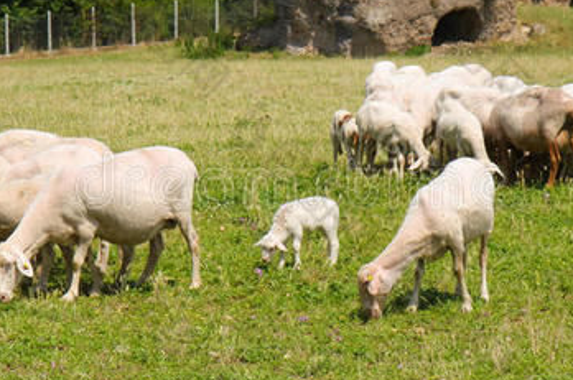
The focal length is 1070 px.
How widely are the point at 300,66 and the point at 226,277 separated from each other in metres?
24.5

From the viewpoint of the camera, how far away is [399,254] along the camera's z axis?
8813 millimetres

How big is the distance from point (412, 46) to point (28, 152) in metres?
29.3

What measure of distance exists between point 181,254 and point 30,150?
2026mm

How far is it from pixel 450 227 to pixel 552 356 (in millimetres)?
1512

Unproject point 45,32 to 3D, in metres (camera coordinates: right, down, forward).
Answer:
(-10.52, -6.90, 46.55)

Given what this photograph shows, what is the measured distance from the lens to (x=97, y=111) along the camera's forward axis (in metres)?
22.2

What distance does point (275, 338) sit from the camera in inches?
336

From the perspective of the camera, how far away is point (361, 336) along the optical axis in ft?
27.8

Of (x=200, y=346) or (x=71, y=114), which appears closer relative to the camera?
(x=200, y=346)

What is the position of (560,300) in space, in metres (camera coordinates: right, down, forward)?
(2.41, 0.97, 9.35)

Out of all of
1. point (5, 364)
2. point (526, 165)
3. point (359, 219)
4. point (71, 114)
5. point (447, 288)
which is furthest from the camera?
point (71, 114)

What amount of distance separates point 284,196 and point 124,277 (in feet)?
13.0

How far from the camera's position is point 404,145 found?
14532mm

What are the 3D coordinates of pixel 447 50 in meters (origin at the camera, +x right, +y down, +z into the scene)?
(5.99, -5.22, 39.64)

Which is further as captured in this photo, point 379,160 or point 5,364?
point 379,160

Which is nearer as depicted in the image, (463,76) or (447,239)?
(447,239)

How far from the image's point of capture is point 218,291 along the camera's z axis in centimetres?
987

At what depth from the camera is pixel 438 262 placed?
10.5 m

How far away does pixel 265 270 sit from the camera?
1057cm

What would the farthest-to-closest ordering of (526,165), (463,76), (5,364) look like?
(463,76), (526,165), (5,364)

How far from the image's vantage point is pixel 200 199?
534 inches

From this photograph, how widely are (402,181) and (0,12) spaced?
40.7 metres
